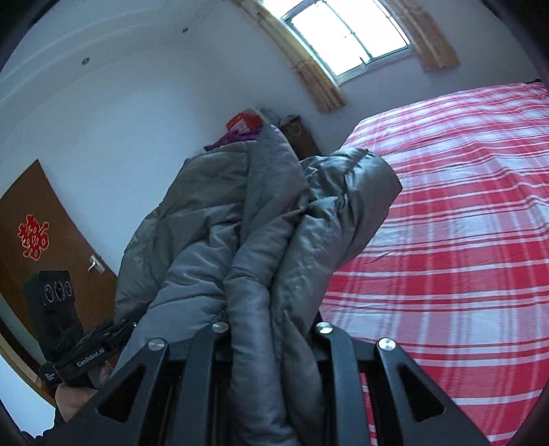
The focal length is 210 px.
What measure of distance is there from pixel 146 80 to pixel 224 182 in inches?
100.03

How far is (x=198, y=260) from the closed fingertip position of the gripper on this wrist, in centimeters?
5.1

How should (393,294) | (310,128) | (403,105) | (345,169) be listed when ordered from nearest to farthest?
(345,169), (393,294), (403,105), (310,128)

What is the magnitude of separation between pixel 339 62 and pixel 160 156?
2.026 meters

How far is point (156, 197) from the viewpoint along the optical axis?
1684 mm

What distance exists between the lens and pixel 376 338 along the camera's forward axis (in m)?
0.204

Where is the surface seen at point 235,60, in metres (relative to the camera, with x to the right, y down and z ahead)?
(-0.408, -2.143, 1.928)

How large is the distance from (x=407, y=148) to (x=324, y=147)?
1.928 meters

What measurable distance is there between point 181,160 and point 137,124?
626 millimetres

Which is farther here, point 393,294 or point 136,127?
point 136,127

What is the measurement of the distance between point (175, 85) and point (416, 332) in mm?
2719

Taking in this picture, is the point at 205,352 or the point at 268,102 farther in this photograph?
the point at 268,102

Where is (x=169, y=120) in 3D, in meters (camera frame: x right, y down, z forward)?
(-1.011, -1.163, 1.766)

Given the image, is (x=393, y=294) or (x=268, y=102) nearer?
(x=393, y=294)

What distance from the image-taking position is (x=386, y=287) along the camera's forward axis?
9.89 inches

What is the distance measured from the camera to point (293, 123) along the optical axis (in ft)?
6.714

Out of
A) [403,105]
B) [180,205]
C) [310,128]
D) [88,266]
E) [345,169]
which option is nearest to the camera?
[345,169]

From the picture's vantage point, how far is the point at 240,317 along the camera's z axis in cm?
8.5

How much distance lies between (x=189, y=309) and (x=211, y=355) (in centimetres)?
4.7

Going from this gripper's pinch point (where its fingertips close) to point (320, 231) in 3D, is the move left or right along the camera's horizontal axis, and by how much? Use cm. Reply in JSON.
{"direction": "right", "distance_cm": 2.5}

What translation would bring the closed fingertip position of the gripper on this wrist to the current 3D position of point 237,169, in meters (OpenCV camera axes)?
(-0.027, -0.091, 0.043)

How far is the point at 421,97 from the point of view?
1230mm

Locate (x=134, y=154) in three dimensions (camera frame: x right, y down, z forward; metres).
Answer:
(-1.228, -0.731, 1.550)

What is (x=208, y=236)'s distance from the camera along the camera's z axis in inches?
5.93

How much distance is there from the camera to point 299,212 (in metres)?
0.115

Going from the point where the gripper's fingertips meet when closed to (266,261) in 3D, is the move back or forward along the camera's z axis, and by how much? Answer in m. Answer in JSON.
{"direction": "back", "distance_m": 0.025}

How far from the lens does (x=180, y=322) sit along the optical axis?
10.0cm
